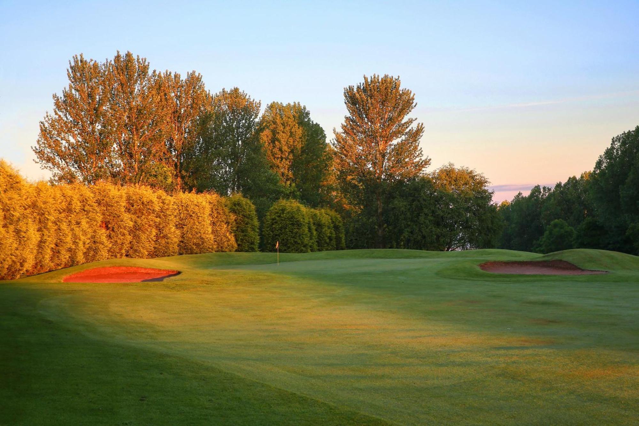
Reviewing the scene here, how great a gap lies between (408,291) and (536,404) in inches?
367

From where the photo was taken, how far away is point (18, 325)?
774cm

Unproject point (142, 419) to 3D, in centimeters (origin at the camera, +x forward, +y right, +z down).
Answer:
(427, -143, 167)

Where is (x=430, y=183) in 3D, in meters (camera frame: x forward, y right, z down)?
(53.25, 11.19, -2.97)

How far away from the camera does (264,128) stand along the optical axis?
54.2 meters

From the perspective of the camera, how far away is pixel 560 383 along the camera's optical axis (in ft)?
19.3

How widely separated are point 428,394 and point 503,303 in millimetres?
7679

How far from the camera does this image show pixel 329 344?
796 centimetres

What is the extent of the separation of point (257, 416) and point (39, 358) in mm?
2910

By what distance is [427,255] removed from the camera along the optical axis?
99.9ft

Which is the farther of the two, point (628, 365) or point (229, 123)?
point (229, 123)

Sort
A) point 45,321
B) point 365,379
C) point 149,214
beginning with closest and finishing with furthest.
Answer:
1. point 365,379
2. point 45,321
3. point 149,214

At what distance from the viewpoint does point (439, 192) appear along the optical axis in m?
52.7

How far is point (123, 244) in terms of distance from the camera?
25297 millimetres

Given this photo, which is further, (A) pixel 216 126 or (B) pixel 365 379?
(A) pixel 216 126

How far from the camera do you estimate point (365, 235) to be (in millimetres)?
55250

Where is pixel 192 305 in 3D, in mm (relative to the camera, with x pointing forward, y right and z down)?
(12008, -2887, 2104)

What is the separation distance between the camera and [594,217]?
221ft

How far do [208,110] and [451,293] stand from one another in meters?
40.7

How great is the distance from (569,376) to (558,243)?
64.9 meters

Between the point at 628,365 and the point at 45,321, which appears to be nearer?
the point at 628,365

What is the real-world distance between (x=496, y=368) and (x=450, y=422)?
6.96ft

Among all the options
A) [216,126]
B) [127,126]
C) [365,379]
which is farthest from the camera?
[216,126]
